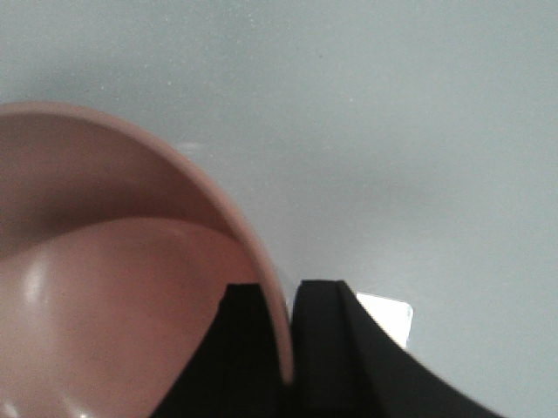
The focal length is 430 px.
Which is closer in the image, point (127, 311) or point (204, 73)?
point (127, 311)

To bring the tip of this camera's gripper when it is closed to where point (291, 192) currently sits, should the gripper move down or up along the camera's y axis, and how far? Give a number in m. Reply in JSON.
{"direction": "up", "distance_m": 0.034}

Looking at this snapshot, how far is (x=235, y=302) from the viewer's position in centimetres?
10.1

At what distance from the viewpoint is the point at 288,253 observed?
0.178 metres

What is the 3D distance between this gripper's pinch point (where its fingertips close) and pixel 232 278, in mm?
35

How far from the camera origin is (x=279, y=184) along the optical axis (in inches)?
6.97

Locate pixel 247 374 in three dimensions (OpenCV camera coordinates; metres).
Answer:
(-0.005, 0.031, 0.076)

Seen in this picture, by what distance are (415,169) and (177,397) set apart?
0.443 ft

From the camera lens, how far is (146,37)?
6.94 inches

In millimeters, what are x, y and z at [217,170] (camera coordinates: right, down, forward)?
(-24, -12, 177)

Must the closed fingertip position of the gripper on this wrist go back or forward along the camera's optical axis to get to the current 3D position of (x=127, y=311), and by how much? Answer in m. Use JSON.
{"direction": "forward", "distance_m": 0.027}

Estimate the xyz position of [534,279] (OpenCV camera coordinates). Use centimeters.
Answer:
(10.4, 3.3, 17.5)

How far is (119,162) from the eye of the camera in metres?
0.123

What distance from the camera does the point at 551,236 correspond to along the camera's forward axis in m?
0.174

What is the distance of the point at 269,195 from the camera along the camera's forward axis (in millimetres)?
177

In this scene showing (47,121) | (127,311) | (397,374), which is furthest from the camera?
(127,311)

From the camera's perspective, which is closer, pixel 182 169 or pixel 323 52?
pixel 182 169

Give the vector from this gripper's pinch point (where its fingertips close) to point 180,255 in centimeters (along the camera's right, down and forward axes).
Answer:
(-3.5, -1.3, 2.9)

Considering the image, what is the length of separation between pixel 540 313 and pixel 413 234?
60mm

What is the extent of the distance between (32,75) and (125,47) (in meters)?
0.040

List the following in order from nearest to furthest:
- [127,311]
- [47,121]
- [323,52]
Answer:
[47,121], [127,311], [323,52]

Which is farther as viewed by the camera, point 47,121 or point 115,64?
point 115,64

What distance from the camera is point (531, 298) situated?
0.577 feet

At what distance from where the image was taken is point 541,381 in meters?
0.177

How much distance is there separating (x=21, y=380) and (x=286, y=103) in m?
0.135

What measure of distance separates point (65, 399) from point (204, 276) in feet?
0.194

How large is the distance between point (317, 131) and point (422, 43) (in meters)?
0.054
